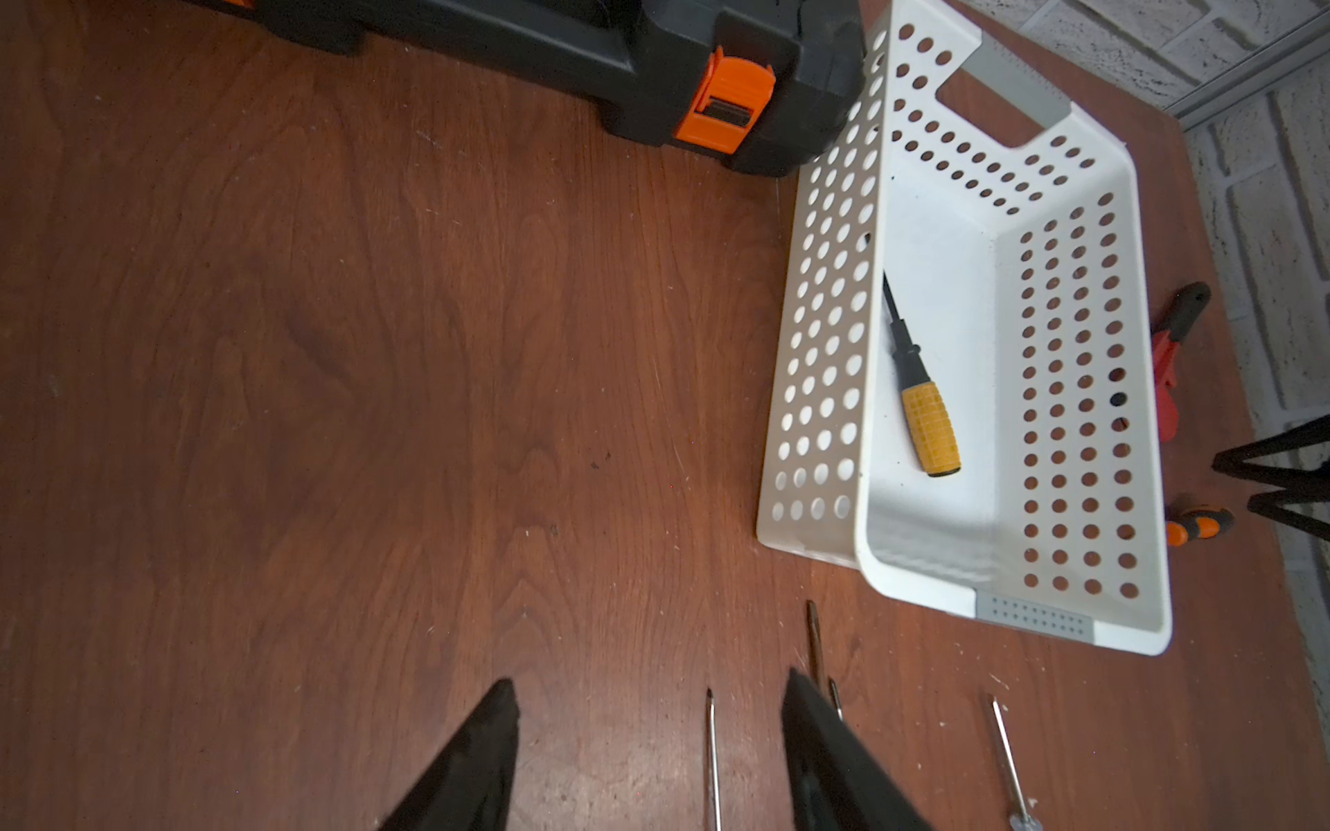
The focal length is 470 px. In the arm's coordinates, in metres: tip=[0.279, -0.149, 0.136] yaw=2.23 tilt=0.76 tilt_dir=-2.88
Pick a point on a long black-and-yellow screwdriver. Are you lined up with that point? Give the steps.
Long black-and-yellow screwdriver: at (925, 410)
Going straight down, the gripper lands at: (550, 609)
Error right in the picture ≈ 0.224 m
Error up in the picture ≈ 0.101 m
Picture right, in the arm's axes = (cos(yaw), sin(yaw)) = (cos(2.23), sin(2.23)) = (-0.612, 0.790)
Picture up, in the arm's axes = (-sin(yaw), cos(yaw)) = (-0.790, -0.612)
Move = error right · picture right + error up · picture up = 0.224 · (-0.612, 0.790) + 0.101 · (-0.790, -0.612) = (-0.217, 0.115) m
Target = tip + move = (0.279, -0.149) + (-0.217, 0.115) = (0.062, -0.034) m
Length of the move = √((-0.217)² + 0.115²) = 0.246 m
Lined up (within 0.02 m)? 0.246 ≥ 0.02, so no
